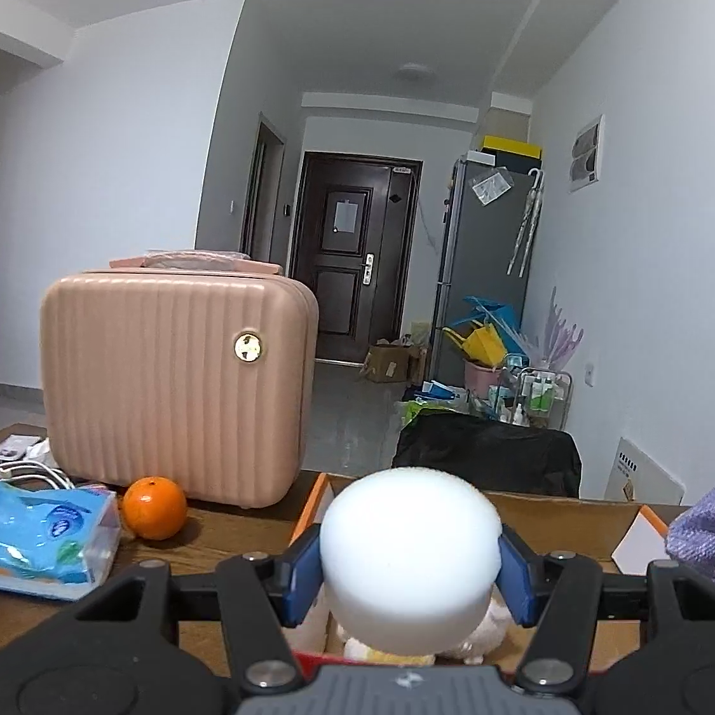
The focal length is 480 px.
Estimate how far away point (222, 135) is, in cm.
225.4
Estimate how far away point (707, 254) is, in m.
1.051
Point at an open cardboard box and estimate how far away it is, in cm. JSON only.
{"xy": [567, 522], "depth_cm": 44.5}
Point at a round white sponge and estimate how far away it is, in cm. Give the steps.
Pixel: (412, 553)
Endpoints: (321, 559), (501, 562)
Size in pixels = √((501 - 321)² + (562 - 559)²) = 180 px
Actual size ≈ 5.0 cm
Depth = focal length × actual size / size in pixels = 480 × 5.0 / 180 = 13.3 cm
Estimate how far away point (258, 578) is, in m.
0.101
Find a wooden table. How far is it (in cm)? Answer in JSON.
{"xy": [211, 541], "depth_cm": 40.8}
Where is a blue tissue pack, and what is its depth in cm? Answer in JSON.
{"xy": [37, 541], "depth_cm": 26.7}
